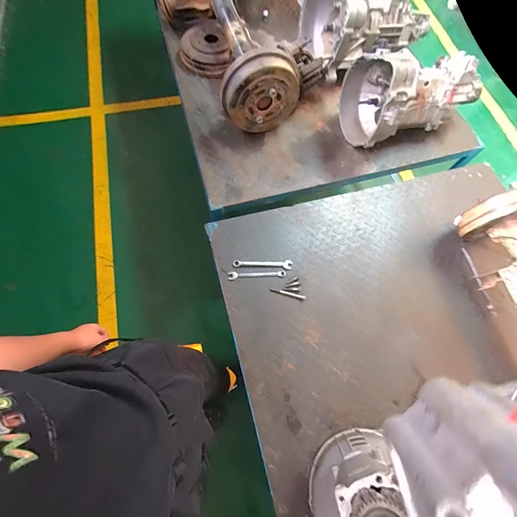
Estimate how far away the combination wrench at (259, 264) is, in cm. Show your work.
Opposite edges: (232, 265), (292, 265)
True size across the line of sight ~ 18.7 cm
Apparent size = 292 - 232 = 60 px
Focal length ~ 270 px
Depth = focal length * true size / apparent size = 270 * 18.7 / 60 = 84.2 cm
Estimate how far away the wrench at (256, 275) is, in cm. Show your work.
Opposite edges: (227, 276), (286, 275)
True size across the line of sight ~ 18.0 cm
Apparent size = sqrt((286 - 227)**2 + (276 - 275)**2) = 59 px
Depth = focal length * true size / apparent size = 270 * 18.0 / 59 = 82.4 cm
